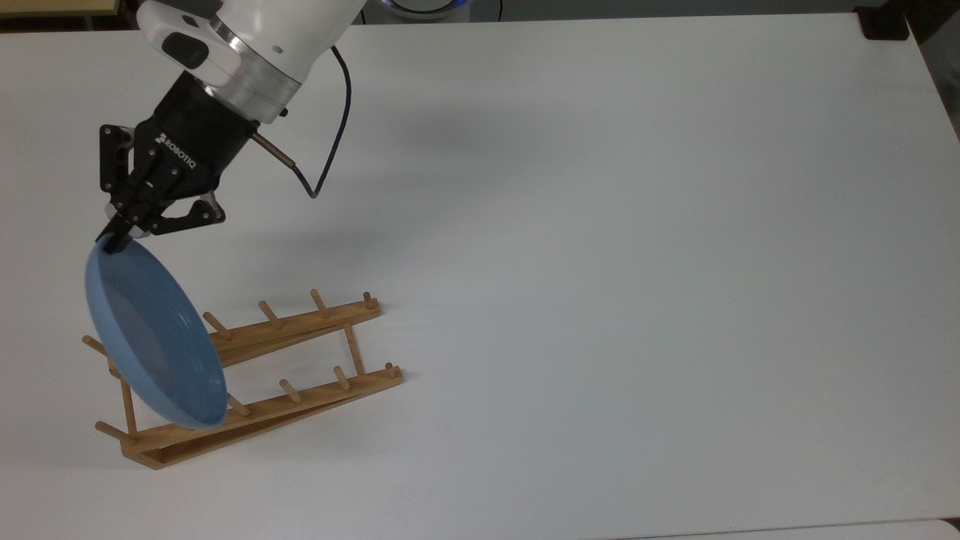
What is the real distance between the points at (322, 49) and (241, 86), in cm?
7.8
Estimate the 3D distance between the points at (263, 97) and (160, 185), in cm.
12.2
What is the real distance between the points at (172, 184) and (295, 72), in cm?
14.5
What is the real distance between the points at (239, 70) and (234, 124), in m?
0.048
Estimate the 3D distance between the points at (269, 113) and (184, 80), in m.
0.071
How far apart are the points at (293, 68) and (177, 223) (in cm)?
17.3
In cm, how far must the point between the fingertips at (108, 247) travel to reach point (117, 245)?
1.5
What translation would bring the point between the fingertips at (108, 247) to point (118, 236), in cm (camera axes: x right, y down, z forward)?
1.7, -0.9, -1.3
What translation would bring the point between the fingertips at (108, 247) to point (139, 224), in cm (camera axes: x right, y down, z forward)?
3.7, -1.9, -1.7
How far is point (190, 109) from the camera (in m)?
0.552
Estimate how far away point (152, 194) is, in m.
0.584
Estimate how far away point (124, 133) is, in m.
0.590
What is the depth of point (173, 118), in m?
0.554
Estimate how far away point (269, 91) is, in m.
0.559
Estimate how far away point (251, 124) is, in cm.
59.3
